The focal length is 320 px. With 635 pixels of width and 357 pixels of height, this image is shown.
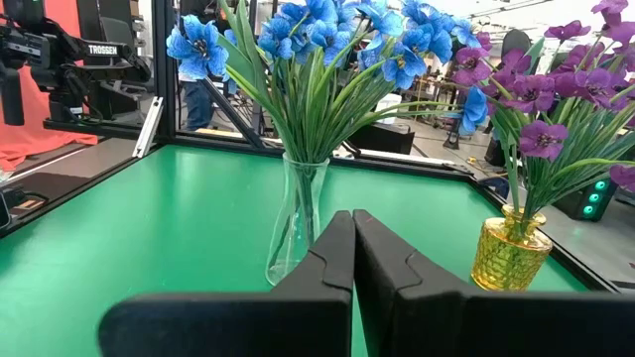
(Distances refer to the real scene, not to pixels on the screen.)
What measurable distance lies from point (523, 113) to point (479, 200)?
0.454m

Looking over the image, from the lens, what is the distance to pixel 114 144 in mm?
3093

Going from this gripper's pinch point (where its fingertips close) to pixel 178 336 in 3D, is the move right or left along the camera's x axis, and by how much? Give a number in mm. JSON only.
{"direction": "left", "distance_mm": 26}

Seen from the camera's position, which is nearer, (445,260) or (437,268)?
(437,268)

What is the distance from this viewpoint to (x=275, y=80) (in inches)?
10.44

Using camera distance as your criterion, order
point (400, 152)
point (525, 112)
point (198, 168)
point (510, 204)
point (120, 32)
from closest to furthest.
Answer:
point (525, 112)
point (510, 204)
point (198, 168)
point (400, 152)
point (120, 32)

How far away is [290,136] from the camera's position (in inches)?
11.13

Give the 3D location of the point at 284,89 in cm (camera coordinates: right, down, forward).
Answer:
(-2.7, -7.2, 27.0)

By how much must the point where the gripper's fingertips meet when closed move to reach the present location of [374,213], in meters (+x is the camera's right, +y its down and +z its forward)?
(0.089, 0.047, 0.439)

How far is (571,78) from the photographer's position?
9.51 inches

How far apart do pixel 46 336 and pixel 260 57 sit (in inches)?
11.17

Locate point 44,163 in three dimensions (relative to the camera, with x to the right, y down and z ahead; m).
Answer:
(-2.147, -0.095, 2.500)

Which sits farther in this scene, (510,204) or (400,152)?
(400,152)

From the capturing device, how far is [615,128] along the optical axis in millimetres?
297

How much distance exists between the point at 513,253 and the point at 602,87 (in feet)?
0.641

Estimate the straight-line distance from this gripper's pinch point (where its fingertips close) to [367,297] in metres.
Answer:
0.030

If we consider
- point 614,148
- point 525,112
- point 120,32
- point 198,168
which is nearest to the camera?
point 525,112

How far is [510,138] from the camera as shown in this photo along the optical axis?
11.33 inches

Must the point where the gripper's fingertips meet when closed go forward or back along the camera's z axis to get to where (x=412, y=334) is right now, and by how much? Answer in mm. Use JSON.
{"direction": "back", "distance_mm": 55}

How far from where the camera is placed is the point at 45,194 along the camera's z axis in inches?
17.85

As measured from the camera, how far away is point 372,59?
10.03 inches

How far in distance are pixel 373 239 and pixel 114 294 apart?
0.320m

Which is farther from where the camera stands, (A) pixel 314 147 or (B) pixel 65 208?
(B) pixel 65 208

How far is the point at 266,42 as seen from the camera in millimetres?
252

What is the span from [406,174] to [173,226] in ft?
1.764

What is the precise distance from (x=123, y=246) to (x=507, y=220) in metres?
0.451

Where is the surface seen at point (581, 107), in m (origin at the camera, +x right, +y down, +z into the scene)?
(0.215, -0.055, 0.257)
